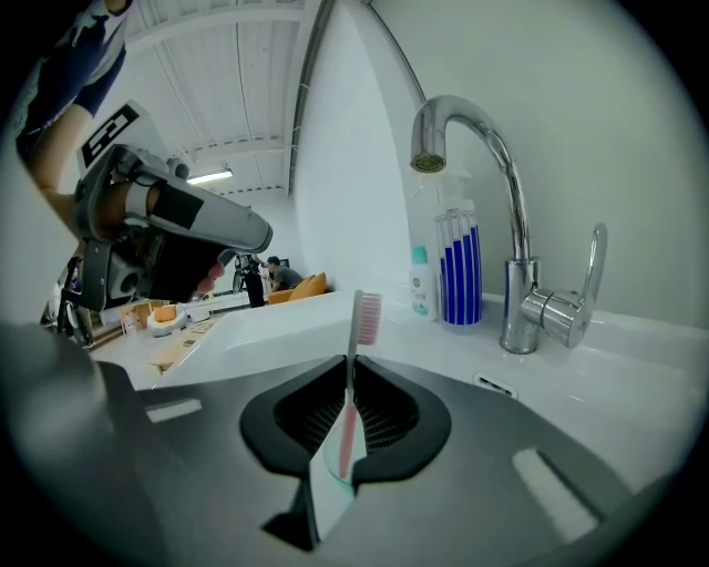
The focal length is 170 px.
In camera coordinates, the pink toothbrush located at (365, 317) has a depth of 0.11 metres.
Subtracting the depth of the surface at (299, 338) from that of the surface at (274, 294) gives 2.01 metres.
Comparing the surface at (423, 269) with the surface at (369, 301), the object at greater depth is the surface at (423, 269).
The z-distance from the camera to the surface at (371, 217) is 0.56 metres.
